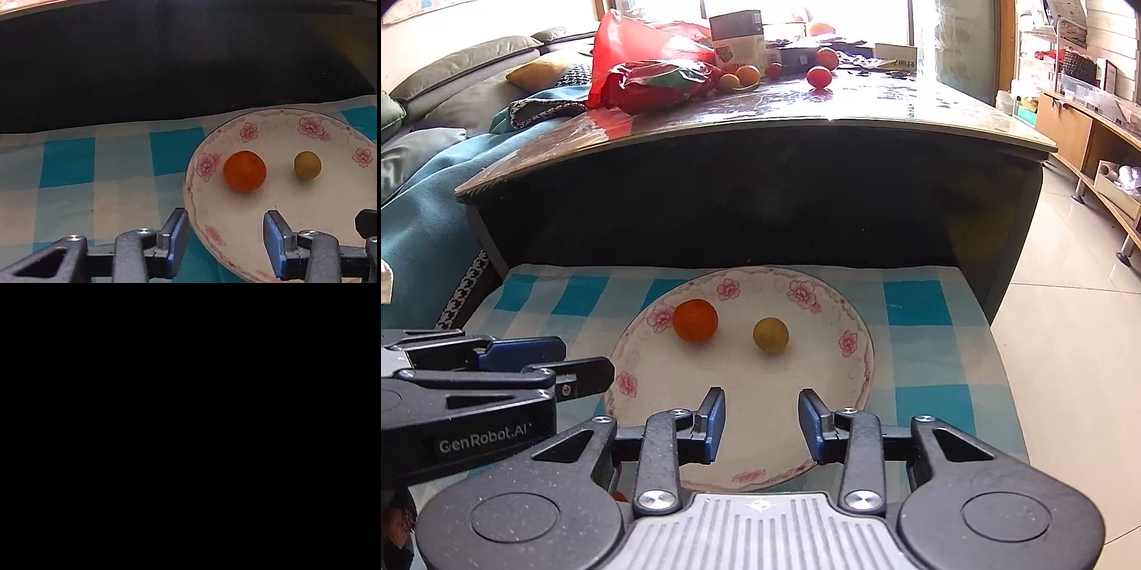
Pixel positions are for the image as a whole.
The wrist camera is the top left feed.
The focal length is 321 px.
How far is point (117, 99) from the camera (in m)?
0.303
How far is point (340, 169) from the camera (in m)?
0.286
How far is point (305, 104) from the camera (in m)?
0.373
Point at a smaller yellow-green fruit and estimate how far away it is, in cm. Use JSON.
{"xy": [307, 166], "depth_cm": 27.1}
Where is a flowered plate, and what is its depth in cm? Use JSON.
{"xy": [331, 123], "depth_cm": 29.9}
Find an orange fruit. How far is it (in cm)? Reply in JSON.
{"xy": [245, 171], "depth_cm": 25.6}
